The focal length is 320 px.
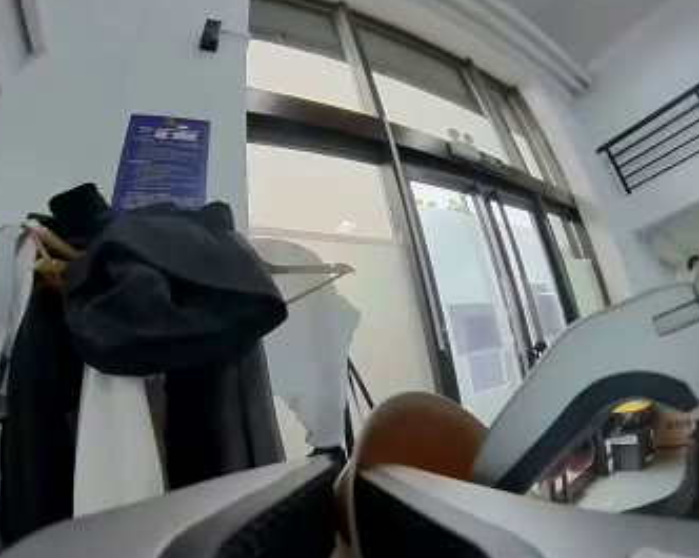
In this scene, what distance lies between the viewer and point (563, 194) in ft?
10.46

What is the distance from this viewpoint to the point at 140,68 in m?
1.07

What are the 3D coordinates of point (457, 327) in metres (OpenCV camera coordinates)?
(0.639, 0.279, 1.794)

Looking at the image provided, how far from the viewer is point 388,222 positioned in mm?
1897

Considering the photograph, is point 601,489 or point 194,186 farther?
point 601,489

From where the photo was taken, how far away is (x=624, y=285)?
276.0 centimetres

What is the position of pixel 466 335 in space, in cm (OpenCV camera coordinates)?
(69.6, 33.1, 180.0)

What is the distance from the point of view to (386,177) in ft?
6.51

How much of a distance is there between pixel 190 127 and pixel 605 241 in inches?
153.97

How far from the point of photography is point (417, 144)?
215.6 cm

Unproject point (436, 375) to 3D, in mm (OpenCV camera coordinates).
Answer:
(453, 494, 1550)

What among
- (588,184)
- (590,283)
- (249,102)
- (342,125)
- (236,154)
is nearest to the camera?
(236,154)

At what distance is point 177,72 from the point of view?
1146mm

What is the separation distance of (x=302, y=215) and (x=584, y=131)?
16.222 feet

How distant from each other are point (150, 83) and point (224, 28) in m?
0.62

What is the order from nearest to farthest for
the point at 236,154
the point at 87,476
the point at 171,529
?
the point at 171,529
the point at 87,476
the point at 236,154

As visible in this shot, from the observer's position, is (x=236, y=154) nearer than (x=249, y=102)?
Yes

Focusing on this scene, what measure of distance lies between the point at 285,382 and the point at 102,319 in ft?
1.40

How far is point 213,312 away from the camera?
1.560 ft

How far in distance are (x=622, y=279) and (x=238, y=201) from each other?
12.154ft

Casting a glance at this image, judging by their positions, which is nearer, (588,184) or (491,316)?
(491,316)

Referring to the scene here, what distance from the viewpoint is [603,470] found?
1908mm

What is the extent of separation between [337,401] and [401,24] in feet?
13.01
